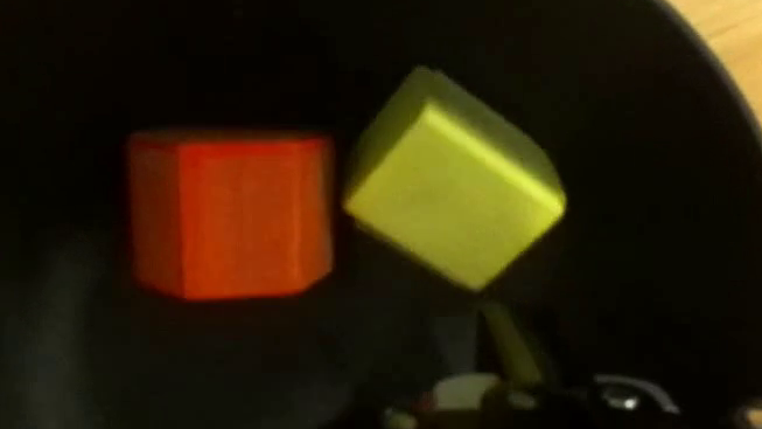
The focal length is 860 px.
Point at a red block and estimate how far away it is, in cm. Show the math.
Location: (230, 191)
Edges: (131, 215), (330, 215)
Size in the image = 330 - 131 = 199 px
Physical size ~ 3.6 cm
Depth = focal length * physical size / size in the image = 860 * 3.6 / 199 = 15.6 cm
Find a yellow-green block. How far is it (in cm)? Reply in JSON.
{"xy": [453, 196], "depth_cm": 15.8}
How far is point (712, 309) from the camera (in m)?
0.162
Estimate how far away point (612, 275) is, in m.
0.178
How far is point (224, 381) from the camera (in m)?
0.195
